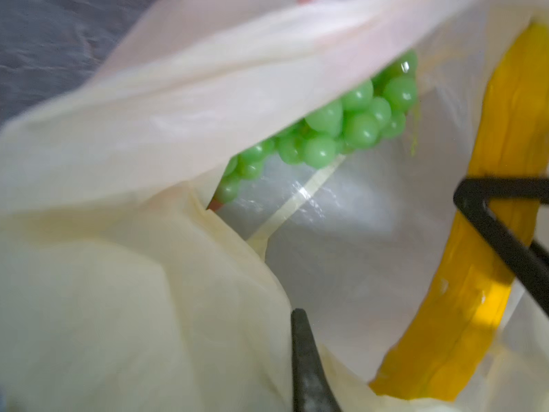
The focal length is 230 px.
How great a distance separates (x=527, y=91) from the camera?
0.086 meters

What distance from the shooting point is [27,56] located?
109mm

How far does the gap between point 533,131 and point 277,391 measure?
0.134m

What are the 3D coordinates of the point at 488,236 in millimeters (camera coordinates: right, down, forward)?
(95, 13, 96)

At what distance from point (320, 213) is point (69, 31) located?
0.576 ft

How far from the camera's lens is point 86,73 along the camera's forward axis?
0.117m

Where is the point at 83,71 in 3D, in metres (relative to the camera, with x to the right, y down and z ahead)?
(-0.091, -0.060, 0.116)

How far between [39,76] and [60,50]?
1.5 cm

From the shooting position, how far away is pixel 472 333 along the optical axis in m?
0.110

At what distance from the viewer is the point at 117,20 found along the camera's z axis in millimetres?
122

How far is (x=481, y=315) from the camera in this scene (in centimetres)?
10.8

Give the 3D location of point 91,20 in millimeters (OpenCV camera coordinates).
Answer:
(-90, -86, 118)

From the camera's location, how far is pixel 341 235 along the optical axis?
19.4 centimetres

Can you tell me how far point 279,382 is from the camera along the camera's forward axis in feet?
0.213

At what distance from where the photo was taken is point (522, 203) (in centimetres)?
9.0
